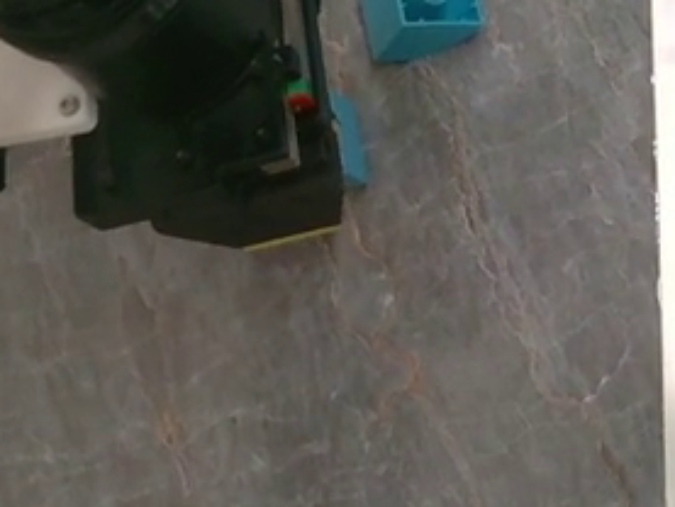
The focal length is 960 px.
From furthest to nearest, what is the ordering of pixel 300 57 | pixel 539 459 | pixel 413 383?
1. pixel 413 383
2. pixel 539 459
3. pixel 300 57

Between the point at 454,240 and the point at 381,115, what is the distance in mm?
55

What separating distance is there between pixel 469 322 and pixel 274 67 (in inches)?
4.94

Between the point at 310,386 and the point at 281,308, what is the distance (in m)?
0.031

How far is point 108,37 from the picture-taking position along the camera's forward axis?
0.216m

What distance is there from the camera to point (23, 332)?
0.410 m

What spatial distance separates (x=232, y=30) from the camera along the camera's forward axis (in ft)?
0.775

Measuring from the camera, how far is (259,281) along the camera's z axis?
1.203ft

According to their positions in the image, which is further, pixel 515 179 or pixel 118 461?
pixel 118 461

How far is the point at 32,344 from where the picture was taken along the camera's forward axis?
40.7 cm

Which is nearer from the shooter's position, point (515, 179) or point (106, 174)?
point (106, 174)

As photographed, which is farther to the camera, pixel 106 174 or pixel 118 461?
pixel 118 461

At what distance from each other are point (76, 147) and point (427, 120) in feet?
0.436

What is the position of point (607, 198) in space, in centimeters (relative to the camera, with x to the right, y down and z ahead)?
(9.1, -1.8, 31.5)

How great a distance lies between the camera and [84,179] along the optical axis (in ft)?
0.852

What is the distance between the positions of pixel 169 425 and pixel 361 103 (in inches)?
5.62

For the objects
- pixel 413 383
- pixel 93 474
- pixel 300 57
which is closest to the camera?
pixel 300 57

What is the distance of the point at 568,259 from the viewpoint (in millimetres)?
318

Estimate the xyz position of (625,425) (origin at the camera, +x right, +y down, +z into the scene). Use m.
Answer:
(0.093, 0.056, 0.305)

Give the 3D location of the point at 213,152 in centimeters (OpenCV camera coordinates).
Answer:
(-3.1, -2.6, 24.9)

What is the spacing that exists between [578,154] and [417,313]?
7.9cm

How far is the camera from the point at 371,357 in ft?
1.129

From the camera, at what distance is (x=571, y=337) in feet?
1.034
